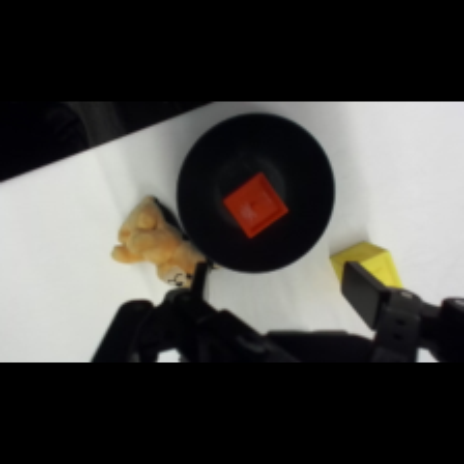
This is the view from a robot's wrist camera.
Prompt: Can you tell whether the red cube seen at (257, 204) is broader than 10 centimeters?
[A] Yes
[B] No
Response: [B] No

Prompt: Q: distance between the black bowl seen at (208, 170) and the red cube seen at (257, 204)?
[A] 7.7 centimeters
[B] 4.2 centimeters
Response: [A] 7.7 centimeters

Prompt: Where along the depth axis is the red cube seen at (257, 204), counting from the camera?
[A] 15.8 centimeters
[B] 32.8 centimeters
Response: [B] 32.8 centimeters

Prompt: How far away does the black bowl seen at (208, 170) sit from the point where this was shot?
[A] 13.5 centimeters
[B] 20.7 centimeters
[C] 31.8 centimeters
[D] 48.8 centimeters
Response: [C] 31.8 centimeters

